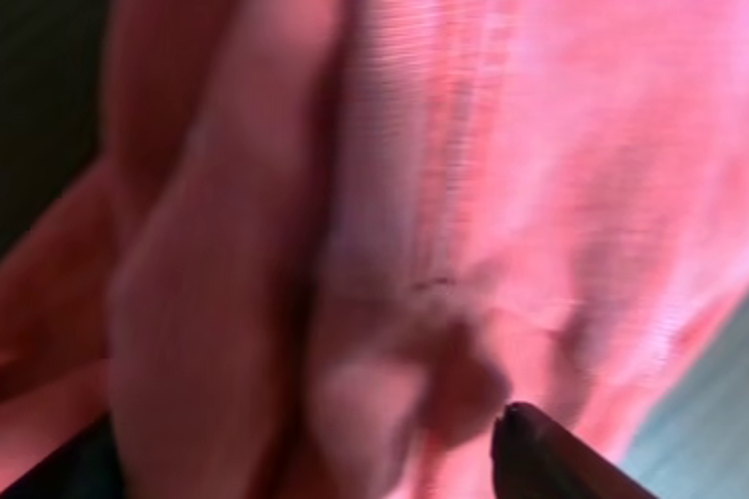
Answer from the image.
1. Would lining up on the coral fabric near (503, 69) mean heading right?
yes
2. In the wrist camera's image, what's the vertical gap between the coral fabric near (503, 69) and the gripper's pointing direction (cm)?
up: 3.8 centimetres
